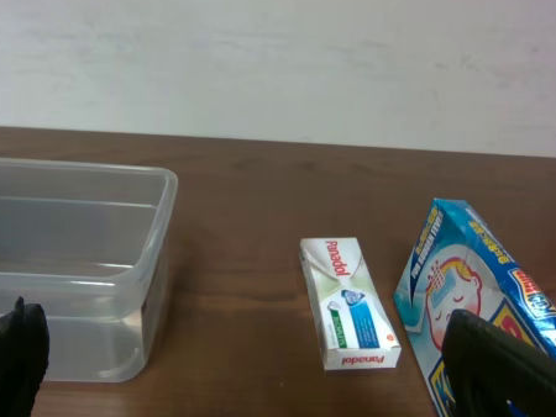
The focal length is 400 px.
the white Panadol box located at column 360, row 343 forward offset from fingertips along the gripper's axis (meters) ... 0.133
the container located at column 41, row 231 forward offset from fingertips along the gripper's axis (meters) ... 0.222
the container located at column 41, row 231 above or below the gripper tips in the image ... above
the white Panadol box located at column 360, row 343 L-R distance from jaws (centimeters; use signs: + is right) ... +7.7
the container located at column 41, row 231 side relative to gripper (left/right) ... left
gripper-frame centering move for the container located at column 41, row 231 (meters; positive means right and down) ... [-0.174, +0.099]
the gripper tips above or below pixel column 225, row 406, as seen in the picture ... above
